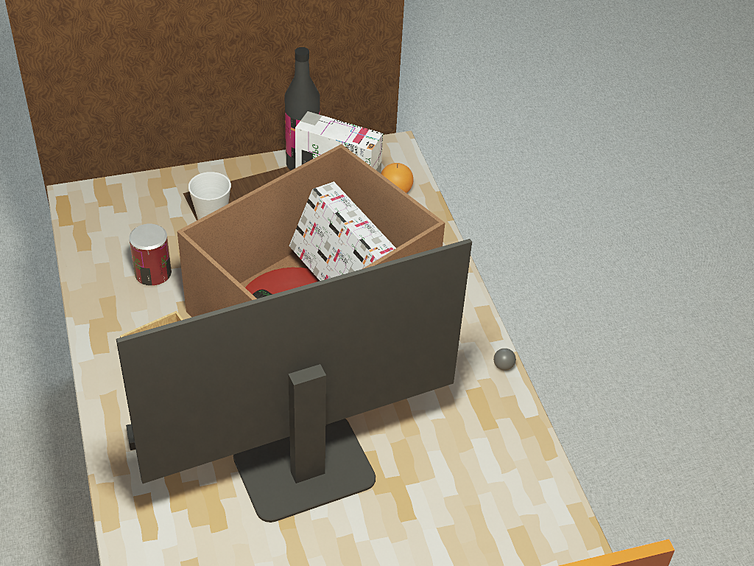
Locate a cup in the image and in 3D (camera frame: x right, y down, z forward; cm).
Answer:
[209, 192], at (-35.8, -19.3, 255.3)

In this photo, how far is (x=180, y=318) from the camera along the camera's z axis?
226.3 centimetres

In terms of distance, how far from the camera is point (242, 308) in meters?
1.76

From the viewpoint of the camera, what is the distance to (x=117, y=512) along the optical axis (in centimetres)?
204.0

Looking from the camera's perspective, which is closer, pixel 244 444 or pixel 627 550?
pixel 627 550

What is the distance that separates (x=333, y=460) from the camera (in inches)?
83.42

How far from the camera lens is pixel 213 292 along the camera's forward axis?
7.258ft

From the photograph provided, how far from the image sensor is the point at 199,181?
2.53 metres

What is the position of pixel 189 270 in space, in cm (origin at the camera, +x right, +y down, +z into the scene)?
(-35.3, -2.3, 225.2)

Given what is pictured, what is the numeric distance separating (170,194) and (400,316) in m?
0.87

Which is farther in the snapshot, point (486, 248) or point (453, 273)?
point (486, 248)

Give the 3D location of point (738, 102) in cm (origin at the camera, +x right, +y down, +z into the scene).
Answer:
(128.7, -64.4, 425.9)

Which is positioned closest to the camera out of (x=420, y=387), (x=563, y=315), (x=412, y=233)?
(x=420, y=387)

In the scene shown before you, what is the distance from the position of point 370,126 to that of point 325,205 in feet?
2.27

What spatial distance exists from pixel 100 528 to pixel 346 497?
1.377 ft

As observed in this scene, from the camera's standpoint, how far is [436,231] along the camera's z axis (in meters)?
2.25

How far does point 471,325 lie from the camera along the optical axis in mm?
2371

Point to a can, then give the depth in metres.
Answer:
(150,254), 2.345 metres

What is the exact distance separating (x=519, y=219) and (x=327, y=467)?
184.0 centimetres
